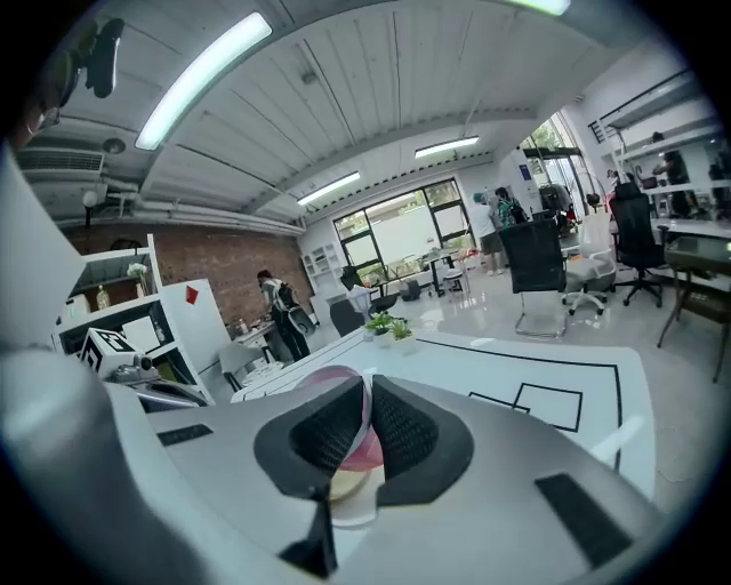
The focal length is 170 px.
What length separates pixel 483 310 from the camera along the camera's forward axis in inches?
80.40

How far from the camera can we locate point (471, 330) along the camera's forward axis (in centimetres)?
174.7

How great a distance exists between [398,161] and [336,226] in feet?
7.302

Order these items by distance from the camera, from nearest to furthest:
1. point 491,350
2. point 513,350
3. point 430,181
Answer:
1. point 513,350
2. point 491,350
3. point 430,181

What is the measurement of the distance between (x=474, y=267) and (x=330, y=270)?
3.584 m

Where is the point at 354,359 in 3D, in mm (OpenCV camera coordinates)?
(-34, 194, 485)

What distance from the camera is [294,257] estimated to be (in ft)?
13.997

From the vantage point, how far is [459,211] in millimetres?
4006

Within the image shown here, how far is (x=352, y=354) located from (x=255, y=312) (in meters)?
2.834

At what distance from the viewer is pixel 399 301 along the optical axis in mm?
3767

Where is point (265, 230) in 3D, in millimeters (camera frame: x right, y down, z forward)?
(-2109, -1313, 3206)

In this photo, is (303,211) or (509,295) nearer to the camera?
(509,295)

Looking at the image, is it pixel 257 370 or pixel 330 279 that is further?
pixel 330 279

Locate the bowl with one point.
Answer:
[344, 483]

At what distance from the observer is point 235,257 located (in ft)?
8.305

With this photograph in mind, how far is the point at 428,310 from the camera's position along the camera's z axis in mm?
2717

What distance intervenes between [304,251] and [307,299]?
1323 mm

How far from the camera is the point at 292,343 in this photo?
90.50 inches
